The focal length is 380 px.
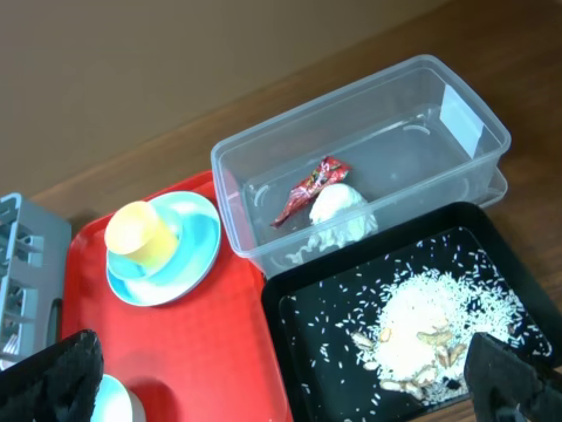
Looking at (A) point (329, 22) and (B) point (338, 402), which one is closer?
(B) point (338, 402)

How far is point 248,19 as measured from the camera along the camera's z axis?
2.008ft

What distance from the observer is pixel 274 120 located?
0.499 meters

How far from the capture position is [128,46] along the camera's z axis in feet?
1.945

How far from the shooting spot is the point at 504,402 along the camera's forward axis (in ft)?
0.262

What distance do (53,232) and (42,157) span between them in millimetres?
179

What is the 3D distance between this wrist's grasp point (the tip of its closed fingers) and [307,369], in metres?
0.352

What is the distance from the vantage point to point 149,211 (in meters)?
0.487

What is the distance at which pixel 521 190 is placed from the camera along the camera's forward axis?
0.455 metres

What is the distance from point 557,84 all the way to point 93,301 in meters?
0.729

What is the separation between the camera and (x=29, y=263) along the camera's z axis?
0.538 meters

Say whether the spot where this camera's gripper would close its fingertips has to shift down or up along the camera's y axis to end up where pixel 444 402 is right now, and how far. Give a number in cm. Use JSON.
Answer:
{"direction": "down", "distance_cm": 15.0}

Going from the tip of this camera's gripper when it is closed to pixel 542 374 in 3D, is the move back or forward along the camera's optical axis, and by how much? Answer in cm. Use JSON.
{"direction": "back", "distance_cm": 2.6}

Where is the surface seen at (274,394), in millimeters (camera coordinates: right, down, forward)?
(-7, 199, 413)

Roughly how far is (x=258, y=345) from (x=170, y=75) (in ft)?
1.528

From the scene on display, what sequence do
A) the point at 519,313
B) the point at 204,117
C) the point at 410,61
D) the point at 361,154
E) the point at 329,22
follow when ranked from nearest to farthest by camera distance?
the point at 519,313 < the point at 410,61 < the point at 361,154 < the point at 329,22 < the point at 204,117

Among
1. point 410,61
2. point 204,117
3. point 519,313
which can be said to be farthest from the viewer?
point 204,117

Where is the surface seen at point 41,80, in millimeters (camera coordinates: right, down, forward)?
(-376, -205, 593)

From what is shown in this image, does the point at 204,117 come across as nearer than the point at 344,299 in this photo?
No

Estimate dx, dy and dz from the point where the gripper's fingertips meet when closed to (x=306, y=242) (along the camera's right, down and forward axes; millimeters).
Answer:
(27, -1, 320)

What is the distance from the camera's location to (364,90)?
494mm

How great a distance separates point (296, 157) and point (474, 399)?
485 millimetres

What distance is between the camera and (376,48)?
0.672m

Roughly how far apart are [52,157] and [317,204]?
0.525 metres

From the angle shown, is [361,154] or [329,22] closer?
[361,154]

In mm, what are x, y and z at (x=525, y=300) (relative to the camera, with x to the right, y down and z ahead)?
(248, 91, 382)

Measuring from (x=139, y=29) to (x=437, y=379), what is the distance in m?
0.613
